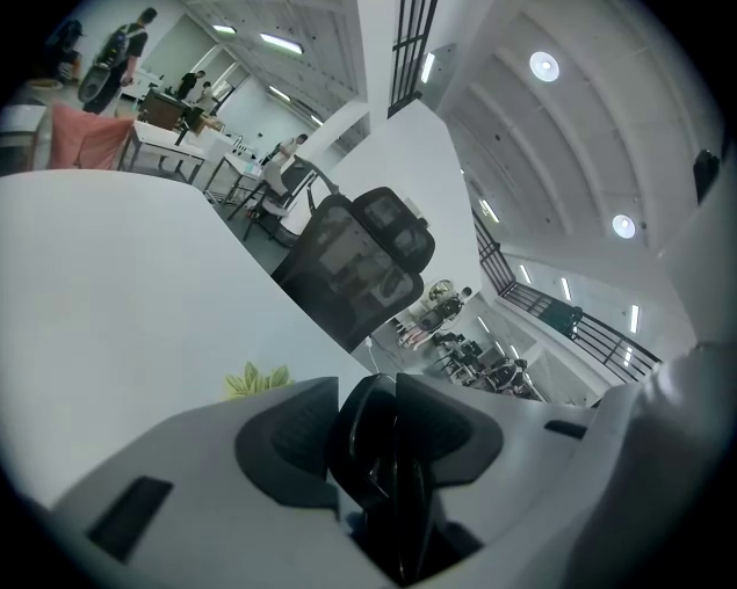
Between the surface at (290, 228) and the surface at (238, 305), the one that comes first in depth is the surface at (238, 305).
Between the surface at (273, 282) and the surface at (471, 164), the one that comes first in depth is the surface at (273, 282).
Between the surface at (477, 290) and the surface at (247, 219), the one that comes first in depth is the surface at (247, 219).
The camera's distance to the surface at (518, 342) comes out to 4.02 m.
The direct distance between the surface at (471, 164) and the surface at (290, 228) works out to 5.72 m.
